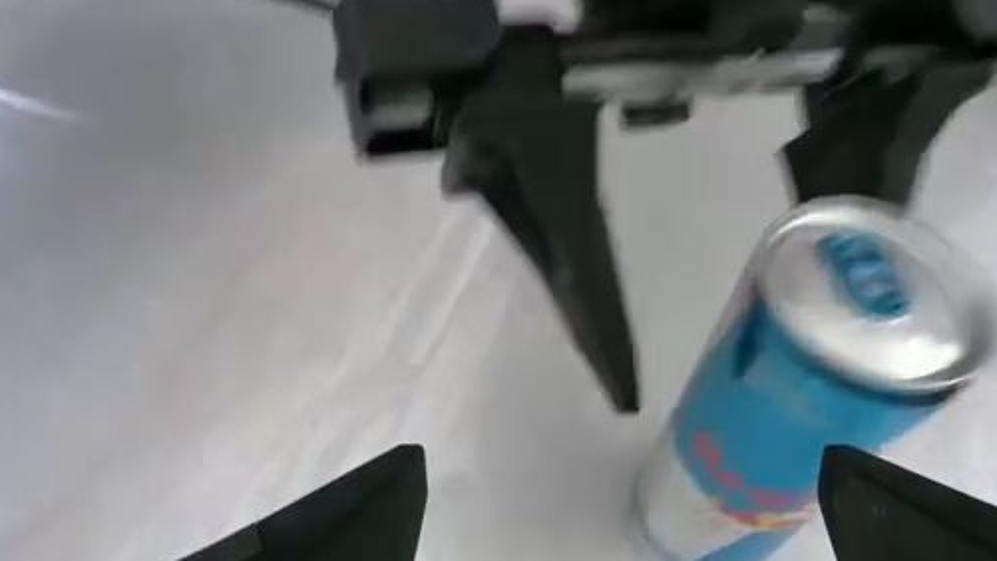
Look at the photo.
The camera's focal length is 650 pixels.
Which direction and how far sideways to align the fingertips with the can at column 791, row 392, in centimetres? 4.0 centimetres right.
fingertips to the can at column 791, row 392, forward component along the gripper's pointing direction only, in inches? 1.2 inches.
